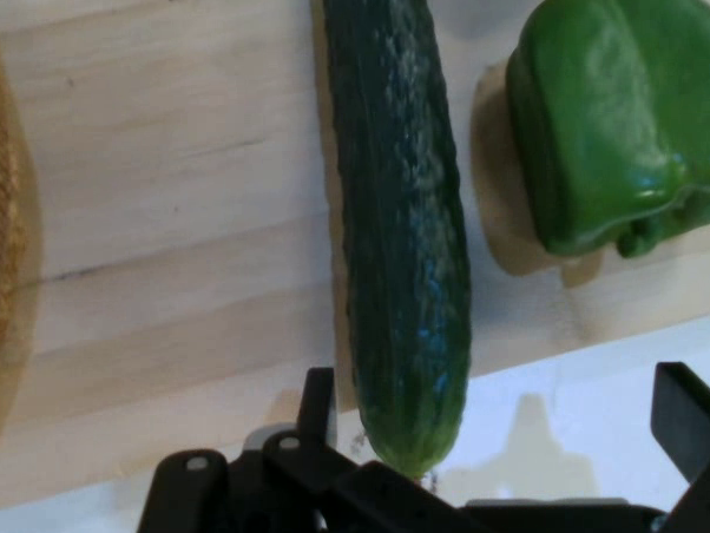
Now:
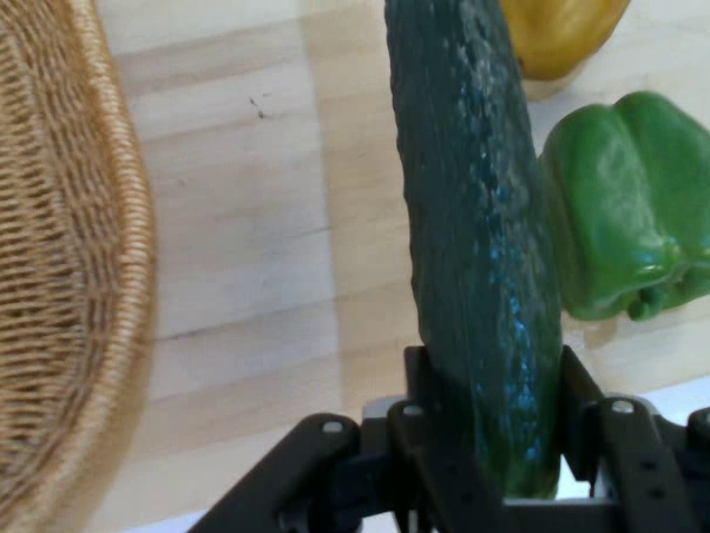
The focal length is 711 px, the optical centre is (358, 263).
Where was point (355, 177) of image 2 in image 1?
[288, 77]
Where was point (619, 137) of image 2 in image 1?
[614, 25]
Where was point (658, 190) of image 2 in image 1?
[662, 93]
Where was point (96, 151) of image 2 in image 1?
out of view
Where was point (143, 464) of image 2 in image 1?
[27, 430]
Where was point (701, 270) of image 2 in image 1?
[707, 195]
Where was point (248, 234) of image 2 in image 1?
[154, 148]
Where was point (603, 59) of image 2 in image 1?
out of view
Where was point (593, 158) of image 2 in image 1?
[582, 51]
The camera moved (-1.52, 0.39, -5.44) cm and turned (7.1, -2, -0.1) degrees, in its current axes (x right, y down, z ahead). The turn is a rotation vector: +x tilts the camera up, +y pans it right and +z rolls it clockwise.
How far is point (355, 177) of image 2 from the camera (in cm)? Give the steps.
Same point in image 1: (288, 77)
Lens distortion: small
Without the rotation = (288, 77) rotated by (-7.1, 2, 0.1) degrees = (315, 169)
Disparity in x = 315 - 355 = -40 px
Pixels from centre = 315 - 358 = -43 px
Depth = (focal length * move right - pixels from centre * move ahead) / disparity = (711 * (-1.52) - (-43) * (-5.44)) / (-40) = (-1080.72 - 233.92) / (-40) = -1314.64 / (-40) = 32.9 cm
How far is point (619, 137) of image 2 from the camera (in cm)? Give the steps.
Same point in image 1: (614, 25)
Lens distortion: small
Without the rotation = (614, 25) rotated by (-7.1, 2, 0.1) degrees = (634, 118)
Disparity in y = 118 - 137 = -19 px
Pixels from centre = 118 - 263 = -145 px
Depth = (focal length * move down - pixels from centre * move ahead) / disparity = (711 * 0.39 - (-145) * (-5.44)) / (-19) = (277.29 - 788.8) / (-19) = -511.51 / (-19) = 26.9 cm
